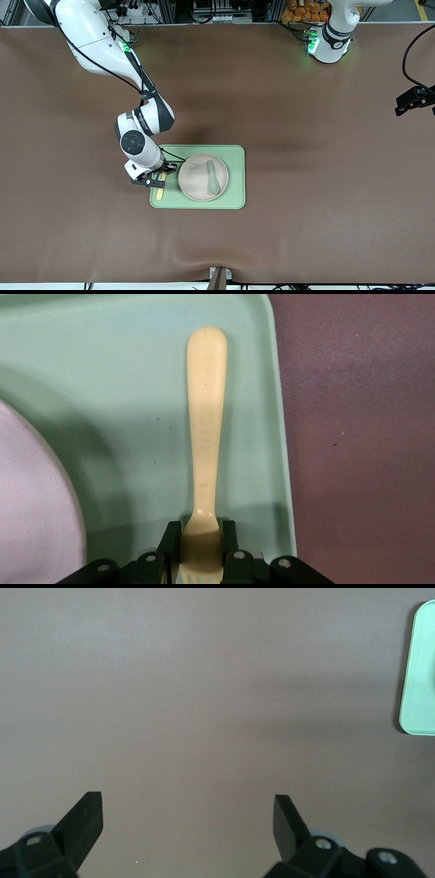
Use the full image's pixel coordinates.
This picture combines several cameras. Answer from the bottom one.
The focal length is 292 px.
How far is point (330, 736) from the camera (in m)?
0.605
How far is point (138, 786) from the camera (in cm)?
63.3
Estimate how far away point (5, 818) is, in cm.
65.2
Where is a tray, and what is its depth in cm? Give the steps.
Position in the image: (424, 668)
Edge pixels: (421, 604), (421, 734)
Span in pixels = 734 - 604 = 130 px
Actual span ~ 25.8 cm
Depth = focal length * actual span / span in pixels = 292 * 25.8 / 130 = 58.0 cm
